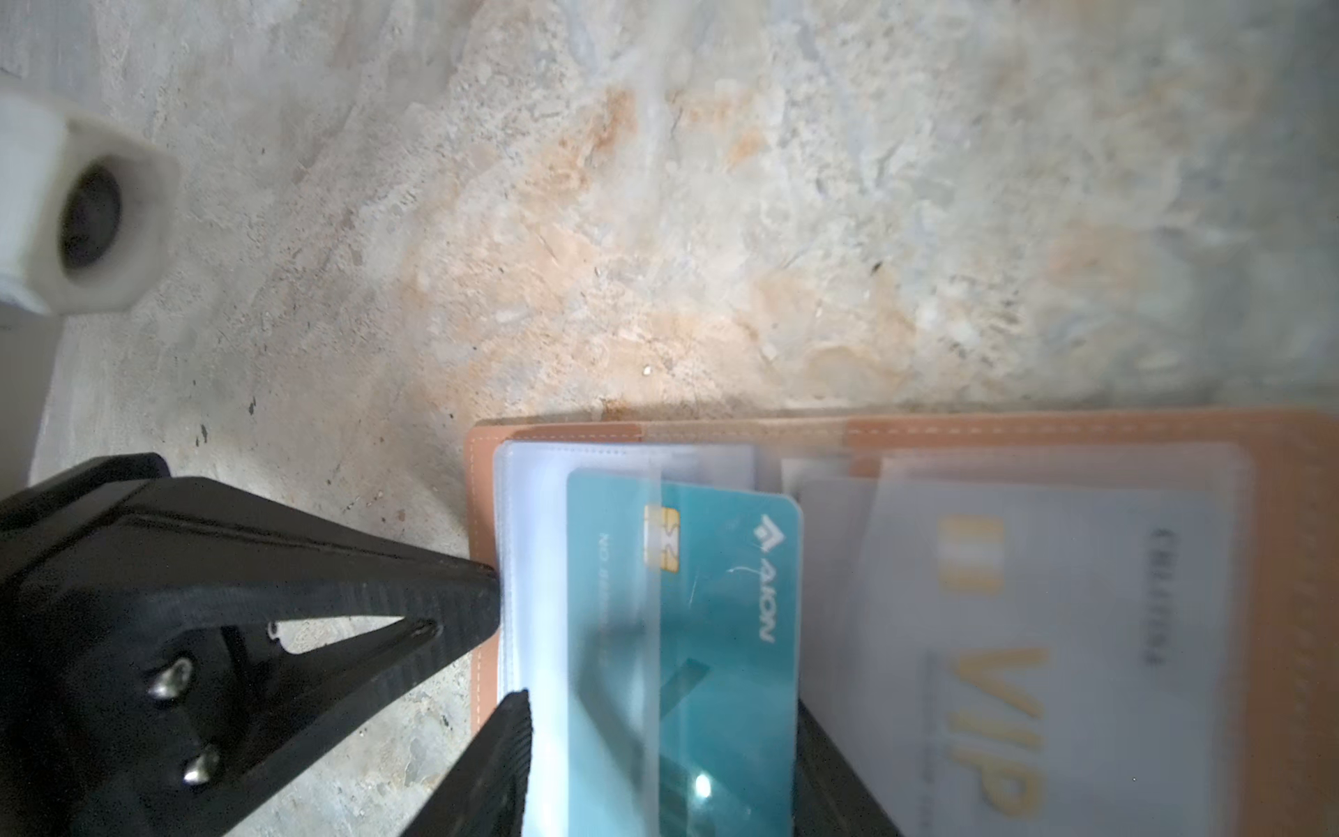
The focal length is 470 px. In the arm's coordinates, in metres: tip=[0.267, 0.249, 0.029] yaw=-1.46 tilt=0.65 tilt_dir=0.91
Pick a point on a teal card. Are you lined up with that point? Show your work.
Teal card: pixel (696, 653)
Where the gripper would land if it went straight down: (652, 712)
Error right in the picture: about 0.011 m
Error up in the picture: about 0.016 m
Picture right, in the arm's axes = (cos(yaw), sin(yaw)) = (cos(-1.46), sin(-1.46)) = (0.111, -0.994)
Picture up, in the arm's axes = (-sin(yaw), cos(yaw)) = (0.994, 0.111)
Move = error right * picture right + error up * picture up = 0.011 * (0.111, -0.994) + 0.016 * (0.994, 0.111) = (0.017, -0.009) m
Target = tip + move = (0.267, 0.249) + (0.017, -0.009) = (0.284, 0.240) m
Length of the move = sqrt(0.017^2 + (-0.009)^2) = 0.019 m
Lined up (within 0.02 m)? 0.019 < 0.02, so yes
